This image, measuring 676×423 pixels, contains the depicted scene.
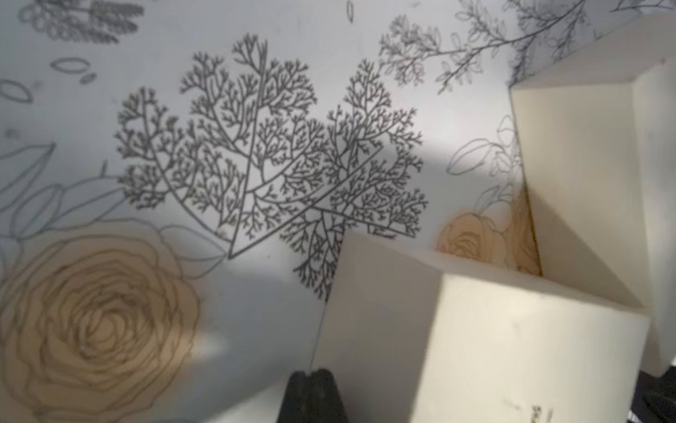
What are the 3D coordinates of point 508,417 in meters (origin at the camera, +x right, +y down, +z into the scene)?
(0.036, 0.041, 0.097)

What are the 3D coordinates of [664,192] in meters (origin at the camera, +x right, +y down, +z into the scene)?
(0.094, -0.006, 0.127)

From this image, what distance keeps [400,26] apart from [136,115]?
73 mm

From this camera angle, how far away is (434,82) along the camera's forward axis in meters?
0.120

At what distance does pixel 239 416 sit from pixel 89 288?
0.157 ft

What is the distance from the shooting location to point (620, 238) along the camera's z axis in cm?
13.2

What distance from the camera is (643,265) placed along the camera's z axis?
0.130 metres

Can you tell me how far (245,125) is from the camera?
0.300 ft

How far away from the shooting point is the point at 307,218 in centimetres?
10.5

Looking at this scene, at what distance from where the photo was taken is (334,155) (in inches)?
4.18

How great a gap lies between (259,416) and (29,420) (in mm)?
50

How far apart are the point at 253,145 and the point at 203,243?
0.079ft

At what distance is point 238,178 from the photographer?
0.093m

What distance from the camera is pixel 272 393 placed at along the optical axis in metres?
0.109

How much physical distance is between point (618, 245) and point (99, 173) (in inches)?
5.71

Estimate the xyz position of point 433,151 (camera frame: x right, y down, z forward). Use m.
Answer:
(0.028, -0.018, 0.125)

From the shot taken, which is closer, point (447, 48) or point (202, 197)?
point (202, 197)

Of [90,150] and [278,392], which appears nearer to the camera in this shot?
[90,150]

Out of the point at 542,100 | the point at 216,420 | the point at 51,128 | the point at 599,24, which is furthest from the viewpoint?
the point at 599,24

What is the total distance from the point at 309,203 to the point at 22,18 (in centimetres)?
7.0

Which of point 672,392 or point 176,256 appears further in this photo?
point 672,392

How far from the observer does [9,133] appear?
0.223ft

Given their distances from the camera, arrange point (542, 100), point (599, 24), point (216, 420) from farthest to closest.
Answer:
1. point (599, 24)
2. point (542, 100)
3. point (216, 420)
